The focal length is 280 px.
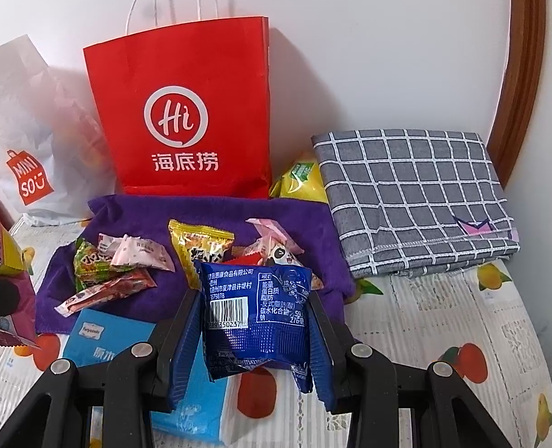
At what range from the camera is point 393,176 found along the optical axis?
1.280ft

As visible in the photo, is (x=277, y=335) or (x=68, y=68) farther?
(x=68, y=68)

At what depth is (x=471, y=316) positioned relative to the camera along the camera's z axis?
0.274 meters

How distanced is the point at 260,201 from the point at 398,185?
8.00 inches

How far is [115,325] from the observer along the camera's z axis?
20.2 cm

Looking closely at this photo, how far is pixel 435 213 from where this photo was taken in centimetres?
36.4

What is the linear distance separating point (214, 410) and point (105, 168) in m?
0.383

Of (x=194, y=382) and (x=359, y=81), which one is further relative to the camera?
(x=359, y=81)

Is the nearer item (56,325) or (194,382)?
(194,382)

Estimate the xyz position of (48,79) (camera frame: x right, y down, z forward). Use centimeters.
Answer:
(-31.8, -21.0, 25.8)

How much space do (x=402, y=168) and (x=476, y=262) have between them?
186mm

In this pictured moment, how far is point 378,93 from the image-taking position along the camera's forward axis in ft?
1.309

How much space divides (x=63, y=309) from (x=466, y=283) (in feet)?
1.618

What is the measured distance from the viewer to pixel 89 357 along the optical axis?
174 mm

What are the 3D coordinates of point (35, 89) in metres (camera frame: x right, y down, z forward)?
(-0.320, -0.188, 0.239)

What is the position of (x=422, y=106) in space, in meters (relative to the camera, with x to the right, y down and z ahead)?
(0.259, -0.202, 0.407)

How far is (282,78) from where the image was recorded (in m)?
0.387

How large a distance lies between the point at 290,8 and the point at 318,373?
0.426 metres

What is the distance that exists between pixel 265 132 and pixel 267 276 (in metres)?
0.265

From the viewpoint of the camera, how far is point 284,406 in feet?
0.697

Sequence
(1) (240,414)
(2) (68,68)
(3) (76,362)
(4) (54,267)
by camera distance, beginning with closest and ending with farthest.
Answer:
(3) (76,362)
(1) (240,414)
(4) (54,267)
(2) (68,68)

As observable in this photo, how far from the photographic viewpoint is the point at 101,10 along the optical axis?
0.276 m

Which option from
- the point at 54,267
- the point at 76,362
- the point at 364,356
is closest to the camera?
the point at 364,356
